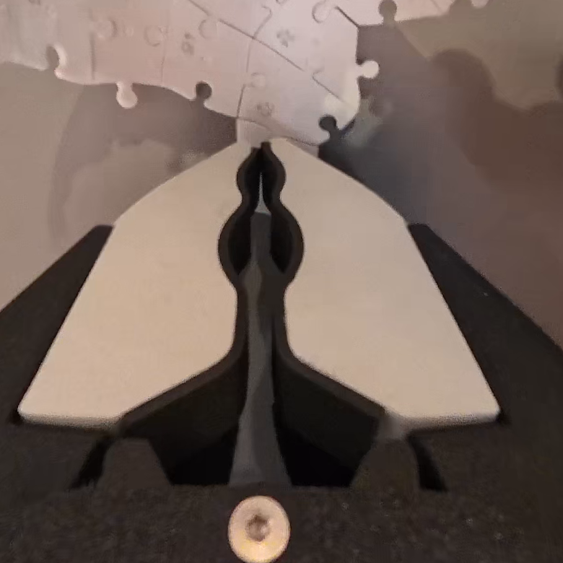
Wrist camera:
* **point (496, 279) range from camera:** 0.165 meters
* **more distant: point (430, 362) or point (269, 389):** Point (269, 389)
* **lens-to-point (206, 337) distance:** 0.076 meters
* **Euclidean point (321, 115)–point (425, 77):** 0.038 meters
